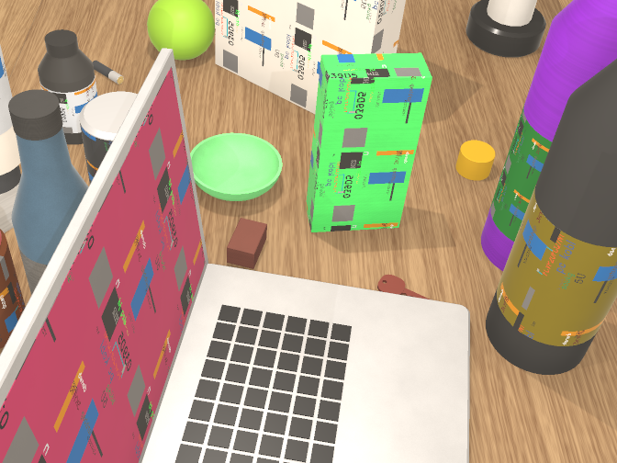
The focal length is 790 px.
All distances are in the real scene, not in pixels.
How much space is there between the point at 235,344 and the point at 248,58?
389 mm

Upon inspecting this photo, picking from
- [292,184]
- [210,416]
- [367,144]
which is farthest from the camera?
[292,184]

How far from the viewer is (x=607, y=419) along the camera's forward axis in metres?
0.63

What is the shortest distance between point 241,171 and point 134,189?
0.31 m

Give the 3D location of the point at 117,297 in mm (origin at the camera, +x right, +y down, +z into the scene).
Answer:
(-117, 40, 486)

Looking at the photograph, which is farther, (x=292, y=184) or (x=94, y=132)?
(x=292, y=184)

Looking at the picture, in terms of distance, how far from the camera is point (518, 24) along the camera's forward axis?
0.99 m

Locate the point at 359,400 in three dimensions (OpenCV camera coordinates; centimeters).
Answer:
(4.0, 13.1, 61.3)

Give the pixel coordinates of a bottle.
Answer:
(68, 79)

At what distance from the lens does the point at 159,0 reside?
0.91 meters

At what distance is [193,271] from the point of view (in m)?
0.65

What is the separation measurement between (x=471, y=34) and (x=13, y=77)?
1.837 ft

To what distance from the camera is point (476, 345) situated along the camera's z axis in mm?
674

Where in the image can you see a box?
(364, 139)

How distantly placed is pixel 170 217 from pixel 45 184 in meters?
0.10

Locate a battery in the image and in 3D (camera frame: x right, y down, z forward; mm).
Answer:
[107, 72], at (-228, -181, 897)

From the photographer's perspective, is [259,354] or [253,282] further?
[253,282]

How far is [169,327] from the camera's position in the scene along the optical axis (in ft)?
1.97

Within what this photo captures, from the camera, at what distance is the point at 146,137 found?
51.2cm

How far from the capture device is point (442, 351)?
2.141 ft
